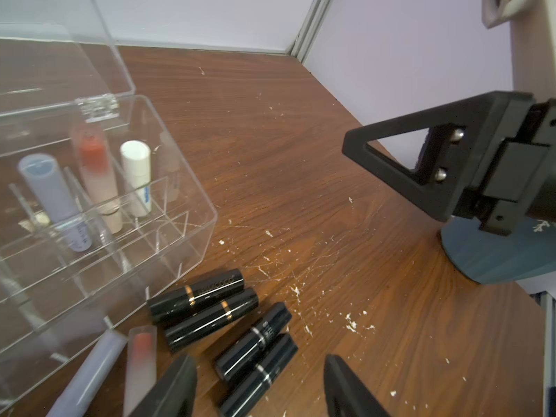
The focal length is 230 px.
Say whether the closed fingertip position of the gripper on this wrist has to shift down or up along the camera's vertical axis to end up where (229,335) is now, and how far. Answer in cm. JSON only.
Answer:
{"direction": "down", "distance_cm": 4.5}

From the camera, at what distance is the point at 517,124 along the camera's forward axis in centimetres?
13.3

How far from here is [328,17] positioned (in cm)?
60.1

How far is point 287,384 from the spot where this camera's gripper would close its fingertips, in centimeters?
12.9

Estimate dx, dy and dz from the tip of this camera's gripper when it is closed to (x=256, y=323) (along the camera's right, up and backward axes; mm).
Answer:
(-10, -34, -101)

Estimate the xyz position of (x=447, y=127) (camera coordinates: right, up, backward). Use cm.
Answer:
(9.9, 4.4, -15.3)

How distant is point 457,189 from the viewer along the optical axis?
0.147 m

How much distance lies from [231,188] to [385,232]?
0.794ft

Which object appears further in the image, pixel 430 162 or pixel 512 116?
pixel 430 162

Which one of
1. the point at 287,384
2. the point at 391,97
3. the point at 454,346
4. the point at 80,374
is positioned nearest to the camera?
the point at 80,374

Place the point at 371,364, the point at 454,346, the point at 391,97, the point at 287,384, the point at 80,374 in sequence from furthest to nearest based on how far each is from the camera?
the point at 391,97 → the point at 454,346 → the point at 371,364 → the point at 287,384 → the point at 80,374

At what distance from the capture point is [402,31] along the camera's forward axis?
51.2 centimetres

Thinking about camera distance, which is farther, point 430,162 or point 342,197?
point 342,197

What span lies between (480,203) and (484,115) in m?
0.047

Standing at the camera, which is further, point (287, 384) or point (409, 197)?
point (287, 384)

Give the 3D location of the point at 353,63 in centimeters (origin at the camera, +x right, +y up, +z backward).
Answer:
(17.1, 31.3, -59.0)

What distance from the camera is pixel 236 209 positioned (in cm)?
27.0

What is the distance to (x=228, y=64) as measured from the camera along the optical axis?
451mm

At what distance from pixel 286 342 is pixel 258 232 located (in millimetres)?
113

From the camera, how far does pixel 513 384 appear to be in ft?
1.019

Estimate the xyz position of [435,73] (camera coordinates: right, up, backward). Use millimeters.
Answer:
(295, 237, -495)

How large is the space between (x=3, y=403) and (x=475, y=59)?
0.694 meters

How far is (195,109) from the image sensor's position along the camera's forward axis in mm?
338

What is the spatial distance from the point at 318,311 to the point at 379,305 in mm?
88

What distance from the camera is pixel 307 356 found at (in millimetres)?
210

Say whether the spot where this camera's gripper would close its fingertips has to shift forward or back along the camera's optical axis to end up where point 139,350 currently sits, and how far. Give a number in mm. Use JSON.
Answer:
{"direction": "forward", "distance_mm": 55}

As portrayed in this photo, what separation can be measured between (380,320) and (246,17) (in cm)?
57.8
